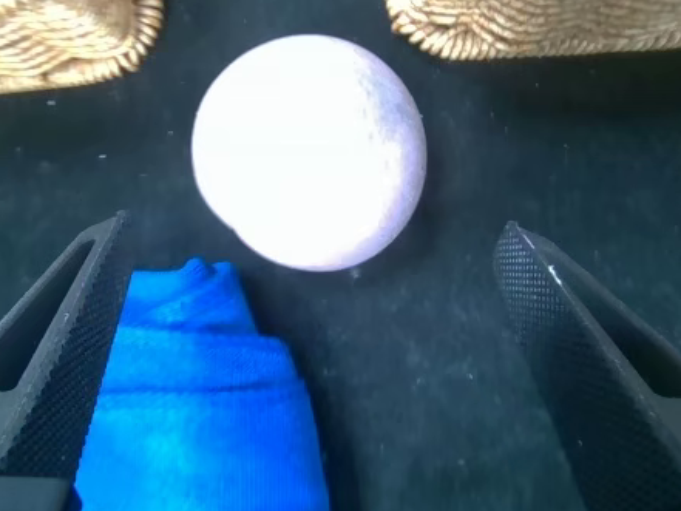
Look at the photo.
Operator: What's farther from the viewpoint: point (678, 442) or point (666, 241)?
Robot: Point (666, 241).
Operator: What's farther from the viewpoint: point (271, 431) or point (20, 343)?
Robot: Point (271, 431).
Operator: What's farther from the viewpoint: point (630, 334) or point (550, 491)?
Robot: Point (550, 491).
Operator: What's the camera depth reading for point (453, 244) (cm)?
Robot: 17.7 cm.
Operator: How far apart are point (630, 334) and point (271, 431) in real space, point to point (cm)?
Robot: 9.7 cm.
